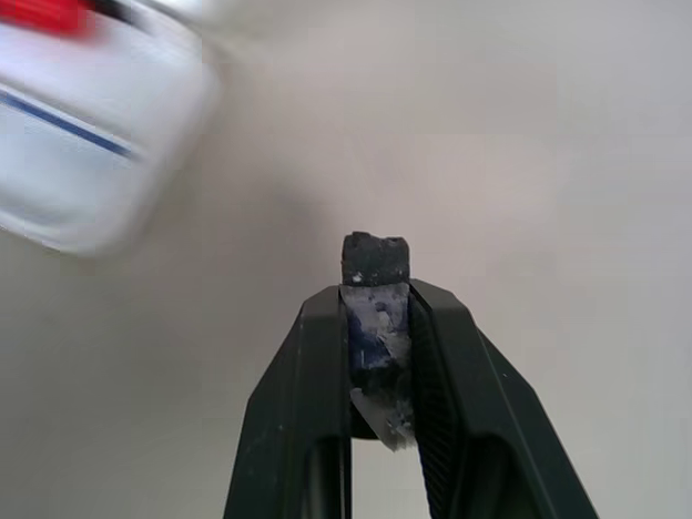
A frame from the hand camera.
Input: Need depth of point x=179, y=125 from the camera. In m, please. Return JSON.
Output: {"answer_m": 0.160}
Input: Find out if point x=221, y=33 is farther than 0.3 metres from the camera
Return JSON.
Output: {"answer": false}
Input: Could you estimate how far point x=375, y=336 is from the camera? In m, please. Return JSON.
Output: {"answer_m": 0.082}
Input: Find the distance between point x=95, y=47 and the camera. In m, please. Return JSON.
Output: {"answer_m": 0.160}
